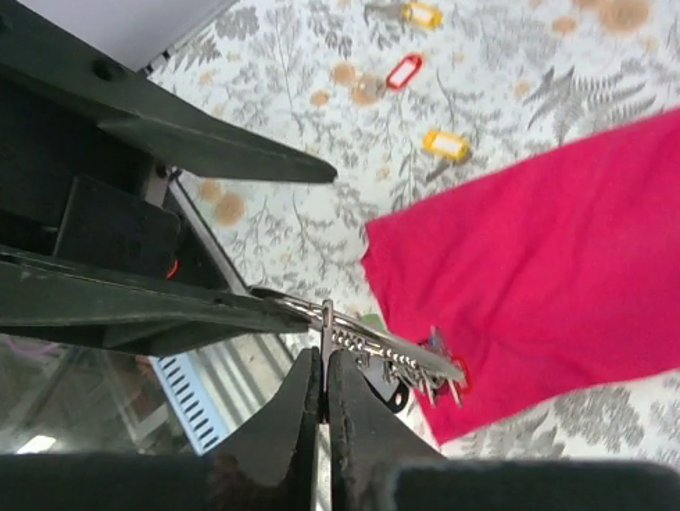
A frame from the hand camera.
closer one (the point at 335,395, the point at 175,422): point at 335,395
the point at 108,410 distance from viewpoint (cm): 57
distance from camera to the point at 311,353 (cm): 13
